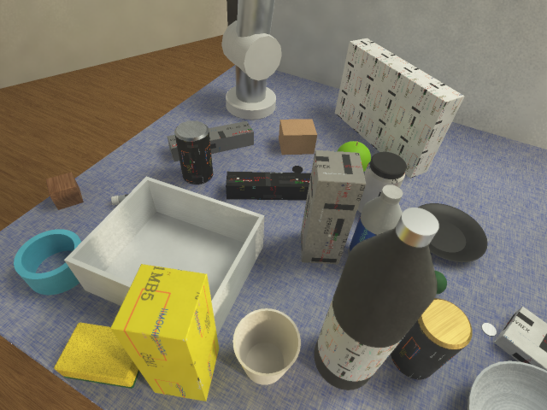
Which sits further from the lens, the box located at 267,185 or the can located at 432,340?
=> The box is further away.
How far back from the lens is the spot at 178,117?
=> 91.0 cm, roughly.
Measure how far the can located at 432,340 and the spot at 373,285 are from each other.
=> Roughly 16.8 cm.
